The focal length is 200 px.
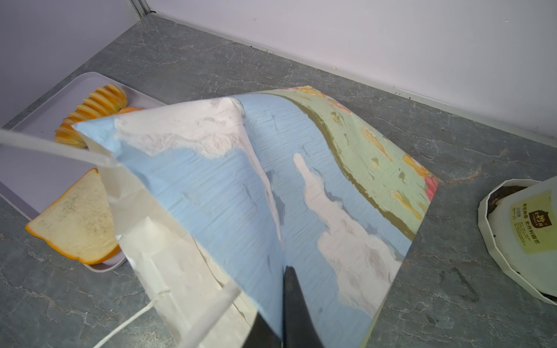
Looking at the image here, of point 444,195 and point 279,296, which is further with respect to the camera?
point 444,195

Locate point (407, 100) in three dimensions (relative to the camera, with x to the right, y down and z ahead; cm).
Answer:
(26.0, -12.7, 40.5)

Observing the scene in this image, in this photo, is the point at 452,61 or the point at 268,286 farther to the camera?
the point at 452,61

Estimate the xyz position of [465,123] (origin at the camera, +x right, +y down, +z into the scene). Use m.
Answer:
(0.355, -0.079, 0.378)

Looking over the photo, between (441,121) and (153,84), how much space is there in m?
0.618

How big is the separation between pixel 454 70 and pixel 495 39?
0.198ft

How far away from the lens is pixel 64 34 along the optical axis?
0.471 metres

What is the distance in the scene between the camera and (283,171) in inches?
5.38

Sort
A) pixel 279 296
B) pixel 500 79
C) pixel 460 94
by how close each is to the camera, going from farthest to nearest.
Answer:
pixel 460 94 → pixel 500 79 → pixel 279 296

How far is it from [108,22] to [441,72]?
0.824m

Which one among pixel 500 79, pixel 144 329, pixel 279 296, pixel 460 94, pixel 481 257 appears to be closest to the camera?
pixel 279 296

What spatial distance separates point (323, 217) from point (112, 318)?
0.326m

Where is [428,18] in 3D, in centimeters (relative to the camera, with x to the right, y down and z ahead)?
(24.7, -23.3, 32.9)

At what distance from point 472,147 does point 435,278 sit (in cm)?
23.8

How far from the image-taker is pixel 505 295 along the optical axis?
261 millimetres

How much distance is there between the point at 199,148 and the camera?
0.093 metres

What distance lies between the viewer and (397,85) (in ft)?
1.388

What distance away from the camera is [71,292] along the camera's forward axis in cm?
27.8

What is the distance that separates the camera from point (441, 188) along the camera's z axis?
32.6cm

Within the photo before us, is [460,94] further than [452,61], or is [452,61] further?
[460,94]

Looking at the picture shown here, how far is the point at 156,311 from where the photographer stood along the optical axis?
0.866ft

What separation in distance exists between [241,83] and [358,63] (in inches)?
10.34

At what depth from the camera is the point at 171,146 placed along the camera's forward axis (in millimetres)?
91
